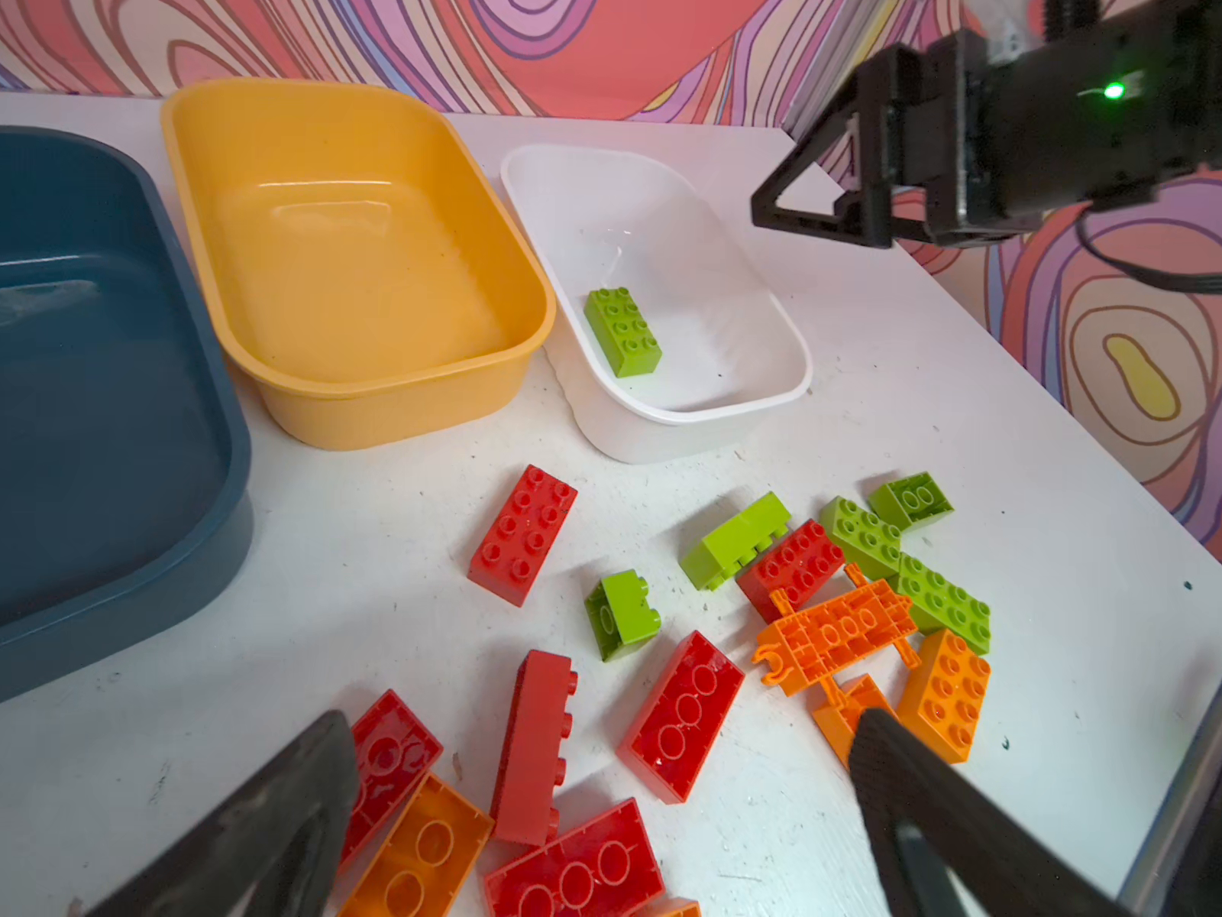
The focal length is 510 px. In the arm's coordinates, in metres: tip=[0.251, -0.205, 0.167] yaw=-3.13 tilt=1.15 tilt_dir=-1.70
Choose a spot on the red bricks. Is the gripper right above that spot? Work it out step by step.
Red bricks: at (539, 746)
Where the gripper would land: (495, 813)
Error right in the picture ≈ 0.015 m
Error up in the picture ≈ 0.021 m
Picture right, in the arm's axes = (cos(yaw), sin(yaw)) = (cos(-3.13), sin(-3.13)) = (-1.000, -0.012)
Picture up, in the arm's axes = (-sin(yaw), cos(yaw)) = (0.012, -1.000)
Move = error right × picture right + error up × picture up = 0.015 × (-1.000, -0.012) + 0.021 × (0.012, -1.000) = (-0.015, -0.021) m
New position = tip + move = (0.251, -0.205) + (-0.015, -0.021) = (0.236, -0.226) m
Distance to move = √((-0.015)² + (-0.021)²) = 0.026 m
Lined up (within 0.02 m)? 0.026 ≥ 0.02, so no
